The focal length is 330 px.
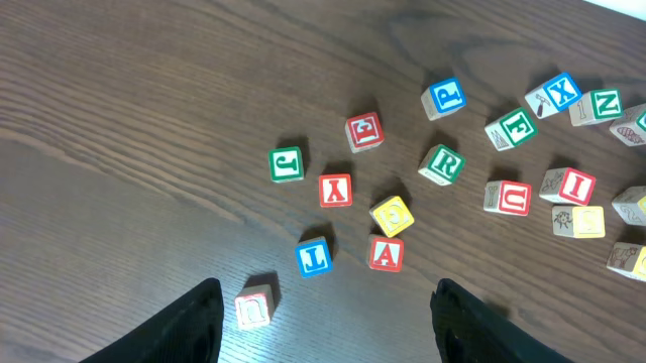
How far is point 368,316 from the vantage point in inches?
13.24

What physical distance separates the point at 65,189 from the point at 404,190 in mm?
356

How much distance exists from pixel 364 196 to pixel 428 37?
18.4 centimetres

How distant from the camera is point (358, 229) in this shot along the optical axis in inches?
13.41

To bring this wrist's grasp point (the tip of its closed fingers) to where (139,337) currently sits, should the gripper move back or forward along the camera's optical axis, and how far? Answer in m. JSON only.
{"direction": "back", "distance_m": 0.034}

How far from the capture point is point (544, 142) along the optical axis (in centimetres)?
34.6

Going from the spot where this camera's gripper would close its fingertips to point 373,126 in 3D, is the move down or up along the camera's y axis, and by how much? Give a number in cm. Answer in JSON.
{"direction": "up", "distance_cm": 8.7}

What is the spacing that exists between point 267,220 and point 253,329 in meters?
0.112

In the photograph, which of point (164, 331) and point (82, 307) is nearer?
point (164, 331)

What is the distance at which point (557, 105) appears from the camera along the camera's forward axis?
318 mm

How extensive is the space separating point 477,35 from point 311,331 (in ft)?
1.179

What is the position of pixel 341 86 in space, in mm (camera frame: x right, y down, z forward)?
(17, -102, 348)

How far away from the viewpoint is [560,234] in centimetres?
33.2

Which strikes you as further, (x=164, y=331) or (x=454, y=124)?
(x=454, y=124)

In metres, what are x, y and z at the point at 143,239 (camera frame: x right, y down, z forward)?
(-0.189, 0.060, 0.339)

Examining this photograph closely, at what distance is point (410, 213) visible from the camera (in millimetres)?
342

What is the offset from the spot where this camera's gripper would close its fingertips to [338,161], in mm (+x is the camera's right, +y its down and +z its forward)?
(15, -55, 249)

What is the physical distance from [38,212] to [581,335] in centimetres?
58.0

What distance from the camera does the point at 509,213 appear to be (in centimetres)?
34.2

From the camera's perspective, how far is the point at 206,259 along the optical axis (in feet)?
1.109

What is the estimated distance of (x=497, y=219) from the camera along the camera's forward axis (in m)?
0.342

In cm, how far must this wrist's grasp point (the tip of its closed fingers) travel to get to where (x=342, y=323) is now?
26.6

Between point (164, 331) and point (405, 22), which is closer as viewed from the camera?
point (164, 331)

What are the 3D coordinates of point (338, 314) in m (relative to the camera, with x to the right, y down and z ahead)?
(0.014, 0.136, 0.336)

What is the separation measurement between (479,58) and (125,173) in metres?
0.396
